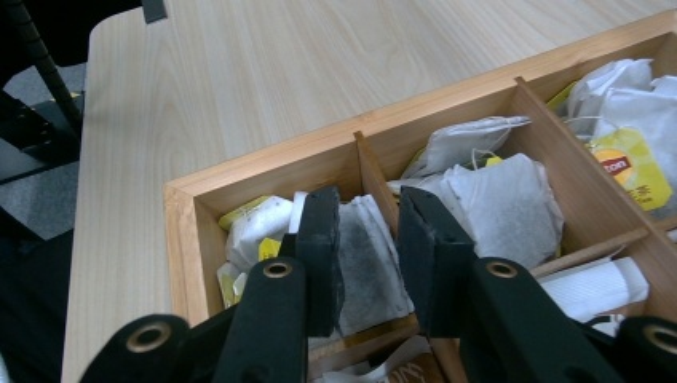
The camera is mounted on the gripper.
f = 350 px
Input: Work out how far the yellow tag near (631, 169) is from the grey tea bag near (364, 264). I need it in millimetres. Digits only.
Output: 107
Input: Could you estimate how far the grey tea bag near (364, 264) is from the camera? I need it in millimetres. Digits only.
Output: 108
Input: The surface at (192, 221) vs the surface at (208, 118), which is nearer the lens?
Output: surface at (192, 221)
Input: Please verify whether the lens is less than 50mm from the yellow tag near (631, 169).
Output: no
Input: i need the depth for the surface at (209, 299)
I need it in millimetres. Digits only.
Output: 115
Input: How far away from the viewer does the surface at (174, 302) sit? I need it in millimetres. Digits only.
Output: 113
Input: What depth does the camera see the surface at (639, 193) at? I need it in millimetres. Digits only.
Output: 127
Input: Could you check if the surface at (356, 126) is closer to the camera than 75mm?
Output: no
